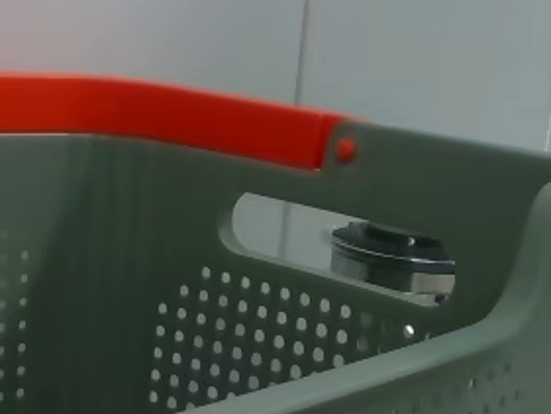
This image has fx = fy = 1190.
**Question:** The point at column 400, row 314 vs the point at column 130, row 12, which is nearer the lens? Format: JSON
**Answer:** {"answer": "point at column 400, row 314"}

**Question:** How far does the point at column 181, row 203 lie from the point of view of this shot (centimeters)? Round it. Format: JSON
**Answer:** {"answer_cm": 50}

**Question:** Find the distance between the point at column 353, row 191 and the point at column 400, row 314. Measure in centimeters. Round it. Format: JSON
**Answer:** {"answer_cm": 5}

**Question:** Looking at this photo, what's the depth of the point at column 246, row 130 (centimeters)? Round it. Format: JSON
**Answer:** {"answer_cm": 49}

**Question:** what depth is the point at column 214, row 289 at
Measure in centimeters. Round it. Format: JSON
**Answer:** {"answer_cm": 50}

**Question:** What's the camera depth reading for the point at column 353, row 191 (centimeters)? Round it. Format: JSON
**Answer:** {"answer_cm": 46}

